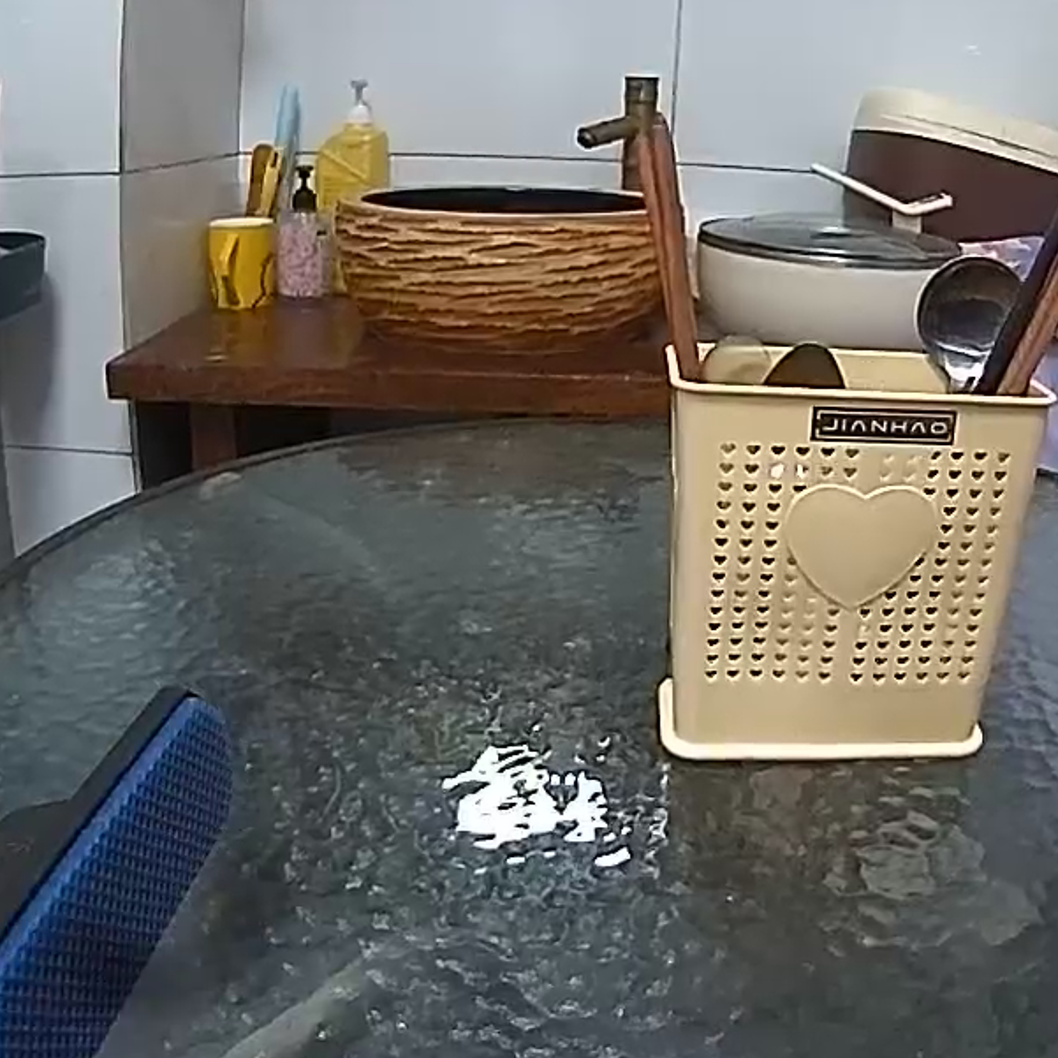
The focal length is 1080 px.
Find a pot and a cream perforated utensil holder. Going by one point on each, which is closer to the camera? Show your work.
Pot: at (812, 270), depth ≈ 103.4 cm
Cream perforated utensil holder: at (851, 560), depth ≈ 39.4 cm
Depths: 39.4 < 103.4
Answer: cream perforated utensil holder
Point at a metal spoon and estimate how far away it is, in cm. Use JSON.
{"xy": [965, 314], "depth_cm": 42.9}
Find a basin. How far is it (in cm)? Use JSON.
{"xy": [495, 261], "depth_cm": 102.2}
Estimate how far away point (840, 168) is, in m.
1.471
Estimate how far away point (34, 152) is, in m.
0.975
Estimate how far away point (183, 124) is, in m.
1.167
